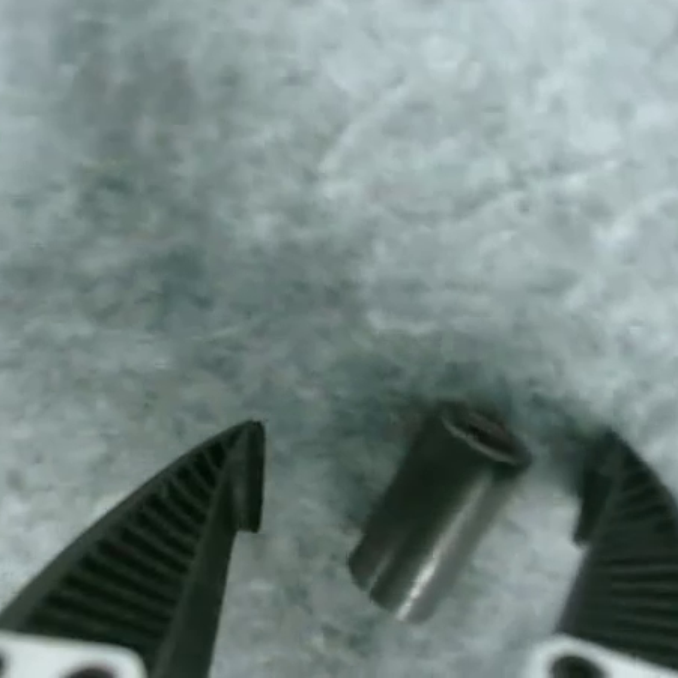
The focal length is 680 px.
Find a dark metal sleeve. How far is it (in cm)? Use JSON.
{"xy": [432, 514], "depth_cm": 11.1}
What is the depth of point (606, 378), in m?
0.114
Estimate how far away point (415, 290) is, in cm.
12.1
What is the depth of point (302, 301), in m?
0.127
